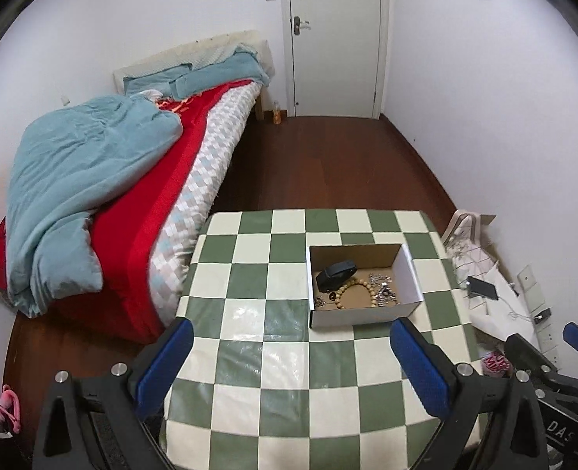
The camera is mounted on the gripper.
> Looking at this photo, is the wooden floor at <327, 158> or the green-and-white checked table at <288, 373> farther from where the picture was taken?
The wooden floor.
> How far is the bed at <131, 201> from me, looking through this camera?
0.56 m.
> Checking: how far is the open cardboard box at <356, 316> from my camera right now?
0.35 m.
